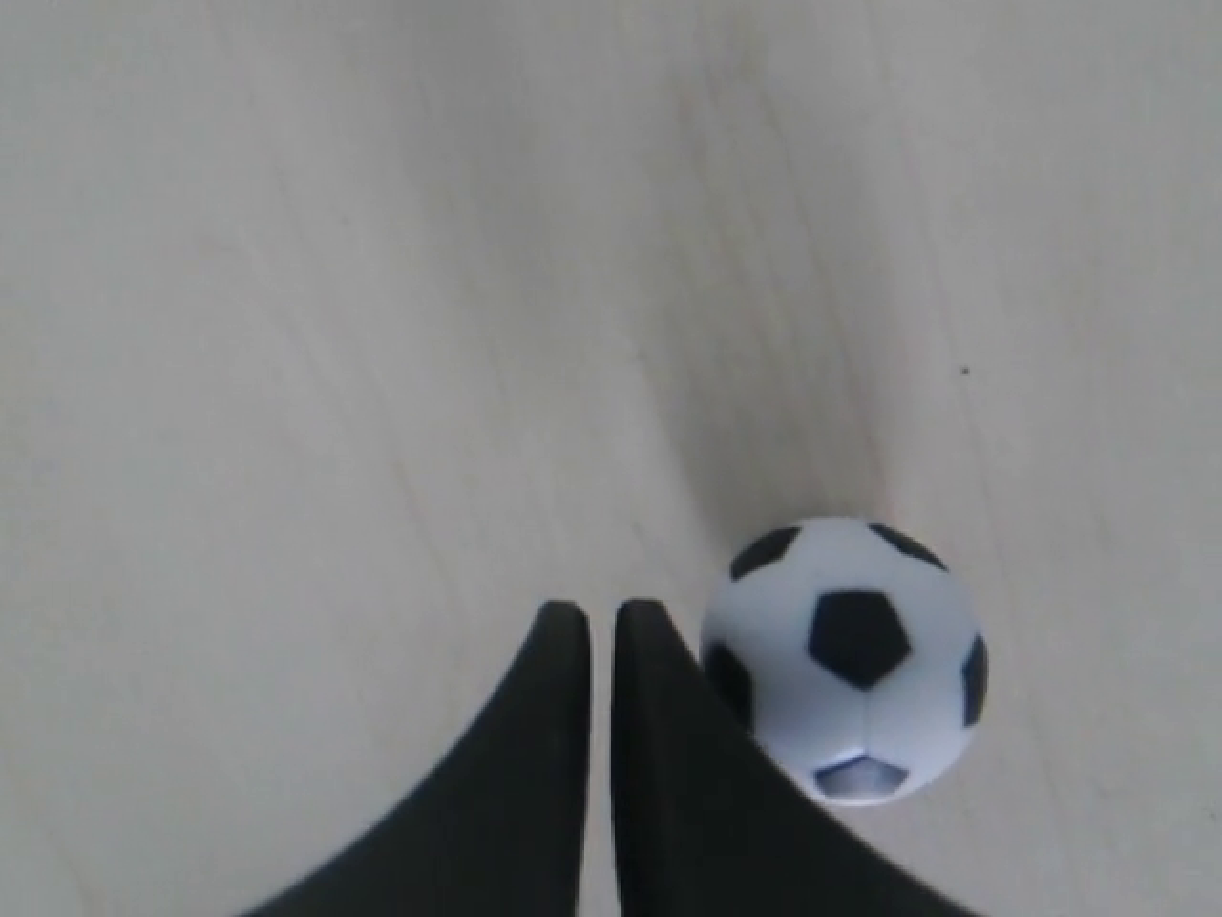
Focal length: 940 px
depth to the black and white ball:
10.3cm.
